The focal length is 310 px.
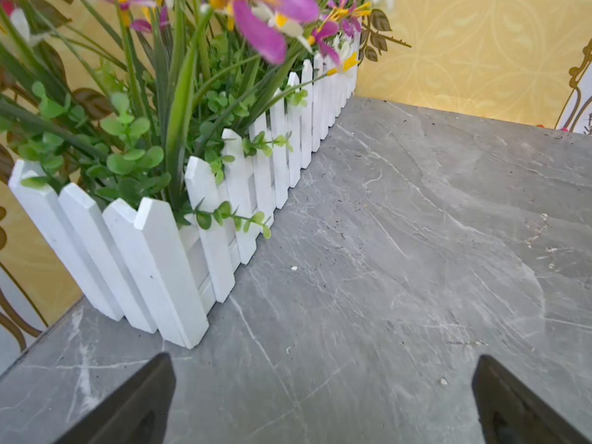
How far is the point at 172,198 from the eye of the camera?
17.9cm

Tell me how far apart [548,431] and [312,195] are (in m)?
0.292

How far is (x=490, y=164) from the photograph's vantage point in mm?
376

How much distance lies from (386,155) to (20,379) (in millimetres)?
397

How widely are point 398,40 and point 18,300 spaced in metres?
0.563

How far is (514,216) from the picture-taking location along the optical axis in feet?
1.016

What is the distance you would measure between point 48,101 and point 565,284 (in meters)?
0.374

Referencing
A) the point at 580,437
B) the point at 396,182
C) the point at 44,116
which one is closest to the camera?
the point at 580,437

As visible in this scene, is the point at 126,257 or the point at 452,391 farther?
the point at 452,391

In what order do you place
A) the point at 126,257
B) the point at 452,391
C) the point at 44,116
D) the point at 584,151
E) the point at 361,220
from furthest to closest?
1. the point at 584,151
2. the point at 361,220
3. the point at 452,391
4. the point at 126,257
5. the point at 44,116

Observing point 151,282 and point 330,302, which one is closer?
point 151,282

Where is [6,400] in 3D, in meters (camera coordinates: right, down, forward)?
(-0.184, 0.106, 0.218)

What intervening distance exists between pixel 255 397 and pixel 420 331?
0.412 feet

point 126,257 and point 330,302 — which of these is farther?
point 330,302

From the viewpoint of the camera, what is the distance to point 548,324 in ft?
0.749

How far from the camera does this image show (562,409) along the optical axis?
0.190 m

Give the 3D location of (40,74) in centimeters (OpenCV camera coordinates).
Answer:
(-12.0, -6.6, 14.9)

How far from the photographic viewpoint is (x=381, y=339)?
22.9 centimetres

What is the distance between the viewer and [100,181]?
16.8 centimetres

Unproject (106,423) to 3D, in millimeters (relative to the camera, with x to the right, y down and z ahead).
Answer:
(-42, 42, 75)

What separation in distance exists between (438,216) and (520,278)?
0.294 feet

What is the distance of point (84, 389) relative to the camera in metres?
0.219

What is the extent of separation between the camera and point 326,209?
329mm
